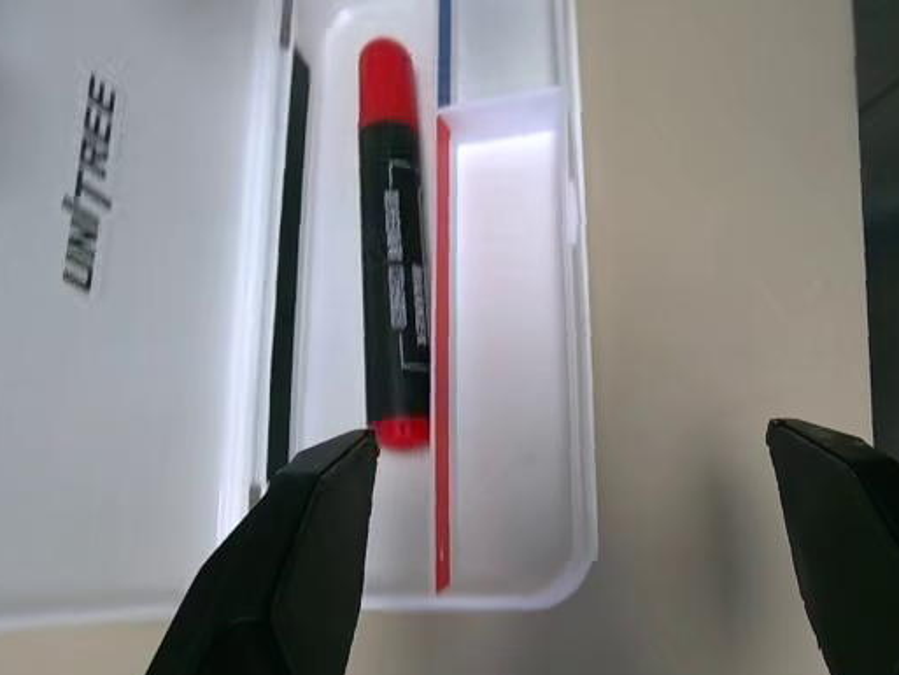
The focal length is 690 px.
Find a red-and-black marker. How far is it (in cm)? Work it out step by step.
Location: (395, 279)
Endpoints: (363, 244), (421, 243)
Apparent span = √((421 - 363)² + (244 - 243)²) = 58 px
True span ≈ 1.6 cm
Depth = focal length · true span / apparent span = 690 · 1.6 / 58 = 19.0 cm
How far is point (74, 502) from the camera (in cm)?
14.6
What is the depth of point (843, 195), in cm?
17.9
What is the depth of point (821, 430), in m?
0.11
